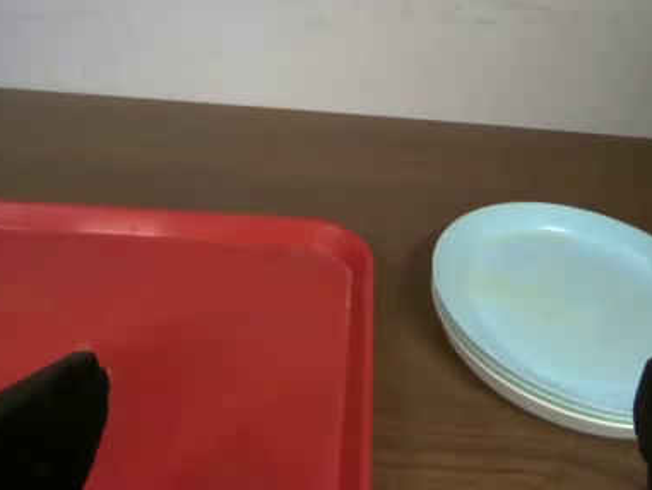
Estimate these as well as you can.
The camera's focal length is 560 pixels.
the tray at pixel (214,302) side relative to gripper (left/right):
Left.
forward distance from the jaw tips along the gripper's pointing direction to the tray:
8.3 in.
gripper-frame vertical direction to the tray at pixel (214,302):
Down.
